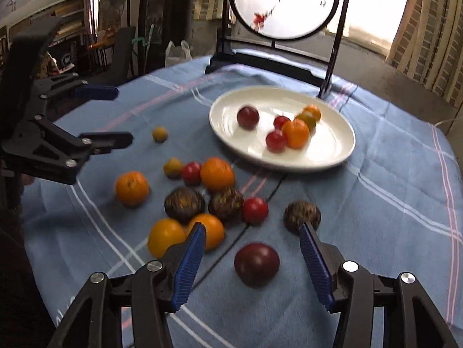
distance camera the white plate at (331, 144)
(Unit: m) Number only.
0.341
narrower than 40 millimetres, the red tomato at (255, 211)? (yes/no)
Yes
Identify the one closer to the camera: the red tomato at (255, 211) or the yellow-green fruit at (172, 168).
red tomato
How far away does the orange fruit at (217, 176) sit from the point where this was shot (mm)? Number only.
235
